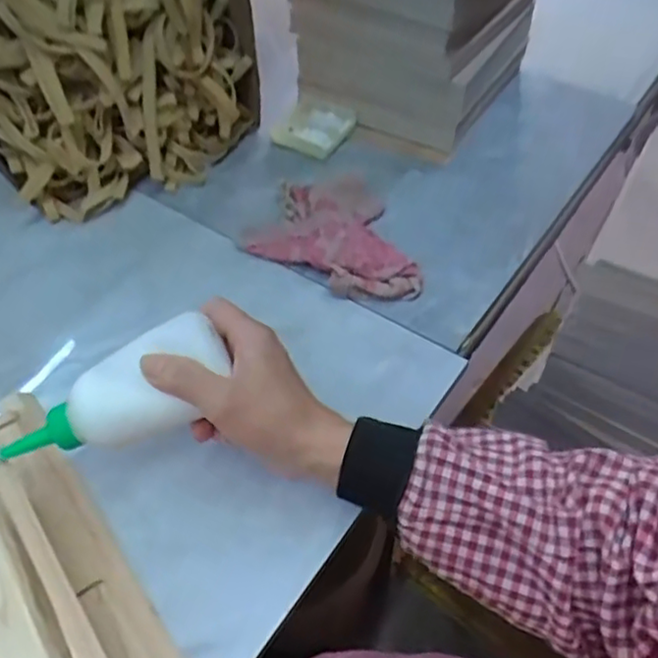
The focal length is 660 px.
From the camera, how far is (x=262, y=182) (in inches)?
25.21

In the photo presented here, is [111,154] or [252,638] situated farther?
[111,154]

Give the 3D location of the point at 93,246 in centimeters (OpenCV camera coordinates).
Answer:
(-22.3, -7.8, 62.1)

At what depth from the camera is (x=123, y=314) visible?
573mm

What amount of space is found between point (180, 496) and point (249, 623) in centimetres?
10.1

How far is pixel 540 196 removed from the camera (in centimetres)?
65.5

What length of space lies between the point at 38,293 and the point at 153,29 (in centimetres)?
26.5

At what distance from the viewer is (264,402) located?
38.5 cm

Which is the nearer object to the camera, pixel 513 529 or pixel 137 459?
pixel 513 529

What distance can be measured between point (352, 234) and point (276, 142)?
0.623ft

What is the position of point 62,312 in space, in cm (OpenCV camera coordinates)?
(-23.4, -1.4, 57.5)

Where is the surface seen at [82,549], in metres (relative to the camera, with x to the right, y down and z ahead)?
(-0.158, 0.141, 0.419)

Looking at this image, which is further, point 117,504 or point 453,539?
point 117,504

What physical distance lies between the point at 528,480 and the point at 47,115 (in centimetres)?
50.5

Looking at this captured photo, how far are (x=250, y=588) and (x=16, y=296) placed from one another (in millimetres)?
348

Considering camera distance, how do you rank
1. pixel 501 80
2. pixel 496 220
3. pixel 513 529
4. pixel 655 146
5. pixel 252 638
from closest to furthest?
pixel 513 529
pixel 252 638
pixel 655 146
pixel 496 220
pixel 501 80

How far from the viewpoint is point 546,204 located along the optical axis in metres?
0.654

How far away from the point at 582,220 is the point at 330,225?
0.939 metres

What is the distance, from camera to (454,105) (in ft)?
2.095

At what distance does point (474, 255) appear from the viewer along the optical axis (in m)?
0.594

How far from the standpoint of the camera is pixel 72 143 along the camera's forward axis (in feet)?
1.917

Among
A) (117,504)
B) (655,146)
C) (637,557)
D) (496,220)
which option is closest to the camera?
(637,557)

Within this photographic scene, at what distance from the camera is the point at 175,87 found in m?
0.627
